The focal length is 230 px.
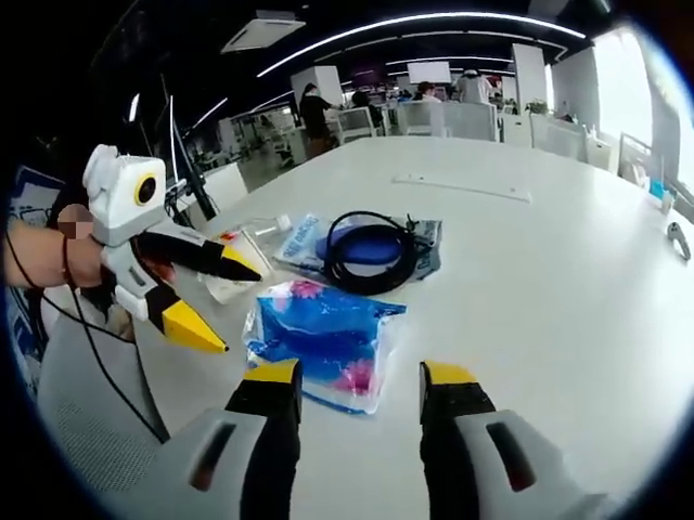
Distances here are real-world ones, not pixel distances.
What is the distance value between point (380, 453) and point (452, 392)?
99 millimetres

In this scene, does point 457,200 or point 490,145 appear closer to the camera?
point 457,200

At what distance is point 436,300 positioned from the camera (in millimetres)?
216

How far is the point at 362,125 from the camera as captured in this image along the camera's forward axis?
2539mm

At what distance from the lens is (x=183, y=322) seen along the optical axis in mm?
113

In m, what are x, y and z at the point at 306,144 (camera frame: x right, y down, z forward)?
(-0.900, -2.138, 3.609)

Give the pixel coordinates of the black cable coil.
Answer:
(374, 249)

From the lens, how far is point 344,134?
8.938ft

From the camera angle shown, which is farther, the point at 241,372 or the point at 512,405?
the point at 241,372

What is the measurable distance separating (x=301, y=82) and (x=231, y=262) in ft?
19.28

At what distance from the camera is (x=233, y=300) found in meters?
0.27

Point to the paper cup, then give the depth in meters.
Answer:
(225, 290), 0.244 meters

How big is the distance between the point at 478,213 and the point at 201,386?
44.2 cm

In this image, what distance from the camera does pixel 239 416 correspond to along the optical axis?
2.29 inches

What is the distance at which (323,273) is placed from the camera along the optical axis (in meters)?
0.27

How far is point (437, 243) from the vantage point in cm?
24.9

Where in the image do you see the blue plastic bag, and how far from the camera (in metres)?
[320,338], 0.178 metres

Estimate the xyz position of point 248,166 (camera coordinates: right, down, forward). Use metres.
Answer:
(-2.455, -2.234, 4.440)

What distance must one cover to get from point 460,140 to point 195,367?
103.5cm

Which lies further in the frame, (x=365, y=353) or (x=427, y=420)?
(x=365, y=353)
